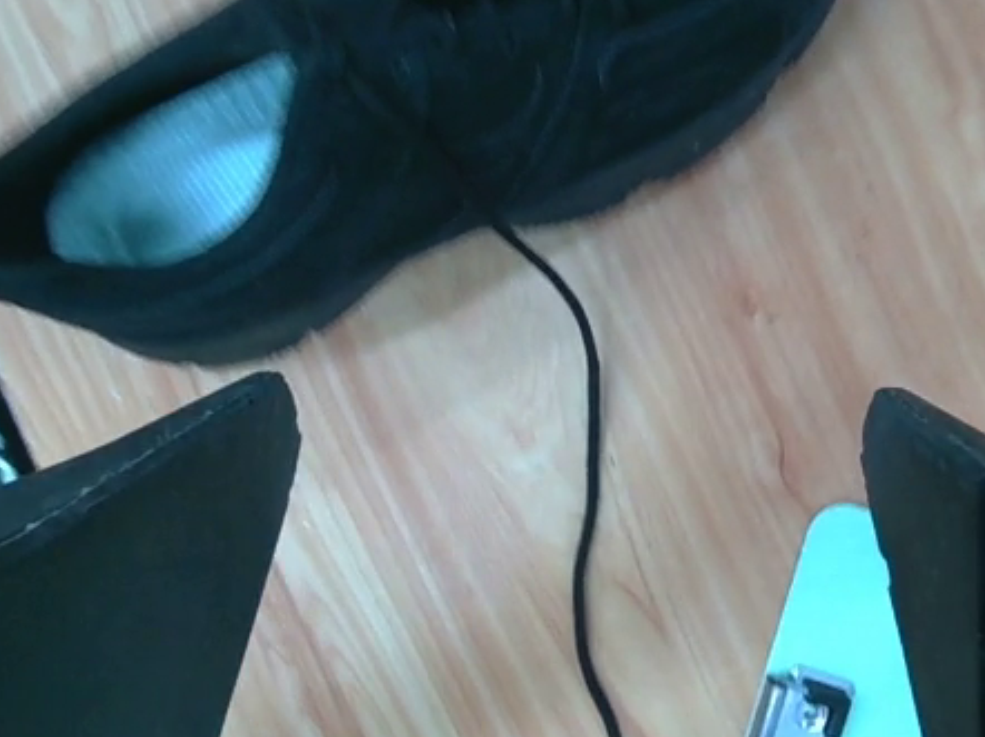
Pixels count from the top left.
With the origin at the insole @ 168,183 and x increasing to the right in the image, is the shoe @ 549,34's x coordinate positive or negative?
positive
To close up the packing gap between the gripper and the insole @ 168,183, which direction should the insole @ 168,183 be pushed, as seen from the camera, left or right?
right
